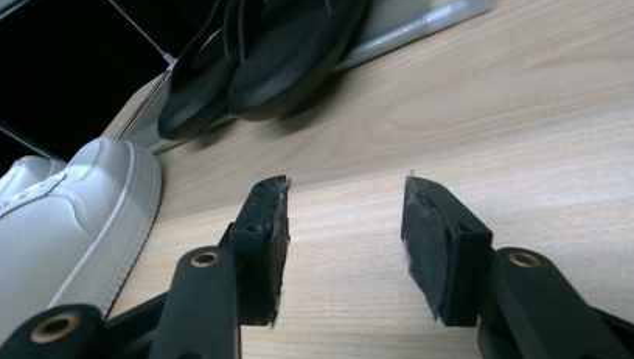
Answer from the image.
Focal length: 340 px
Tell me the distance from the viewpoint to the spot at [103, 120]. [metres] 1.329 meters
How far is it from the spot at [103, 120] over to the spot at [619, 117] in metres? 1.557 meters
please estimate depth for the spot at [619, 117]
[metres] 0.110 meters
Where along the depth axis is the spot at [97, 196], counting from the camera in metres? 0.242 meters
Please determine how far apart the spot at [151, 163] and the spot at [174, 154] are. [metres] 0.028 meters
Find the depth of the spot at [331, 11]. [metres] 0.209 meters
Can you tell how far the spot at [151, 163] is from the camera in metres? 0.302 meters
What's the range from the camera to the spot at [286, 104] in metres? 0.197 meters
